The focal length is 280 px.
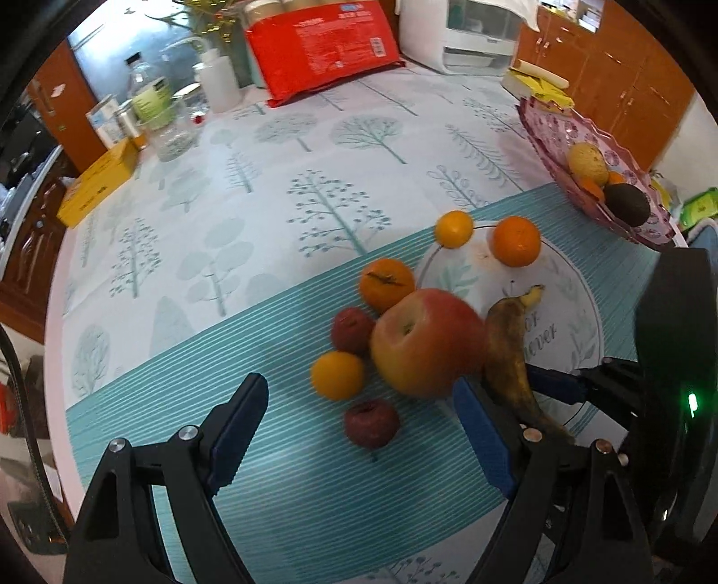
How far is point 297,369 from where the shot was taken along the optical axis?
0.191m

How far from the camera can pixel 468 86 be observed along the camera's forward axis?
1.231ft

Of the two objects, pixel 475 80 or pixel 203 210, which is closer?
pixel 203 210

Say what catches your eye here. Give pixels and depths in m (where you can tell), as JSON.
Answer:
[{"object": "large apple", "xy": [426, 342], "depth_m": 0.137}, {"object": "small yellow-orange fruit", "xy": [337, 375], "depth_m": 0.162}, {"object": "small dark red fruit", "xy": [371, 422], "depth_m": 0.151}, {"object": "pink patterned bowl", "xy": [584, 135]}]

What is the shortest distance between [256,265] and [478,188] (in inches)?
9.32

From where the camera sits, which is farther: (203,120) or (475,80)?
(475,80)

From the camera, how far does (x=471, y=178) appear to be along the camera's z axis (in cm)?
26.3

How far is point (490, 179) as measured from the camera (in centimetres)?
26.3

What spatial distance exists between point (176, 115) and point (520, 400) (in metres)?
0.522

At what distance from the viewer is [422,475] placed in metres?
0.159

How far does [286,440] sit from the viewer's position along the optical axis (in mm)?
171

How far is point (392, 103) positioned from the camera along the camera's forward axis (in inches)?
13.11

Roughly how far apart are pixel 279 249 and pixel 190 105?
41.1 centimetres

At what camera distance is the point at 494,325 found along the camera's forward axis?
6.77 inches

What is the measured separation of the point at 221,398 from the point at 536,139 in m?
0.368

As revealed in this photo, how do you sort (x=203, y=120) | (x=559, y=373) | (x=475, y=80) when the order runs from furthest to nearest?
(x=475, y=80), (x=203, y=120), (x=559, y=373)

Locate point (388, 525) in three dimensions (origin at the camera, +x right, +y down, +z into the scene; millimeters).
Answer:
(21, 152, 145)

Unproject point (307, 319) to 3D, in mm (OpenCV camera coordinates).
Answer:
(-38, 11, 206)
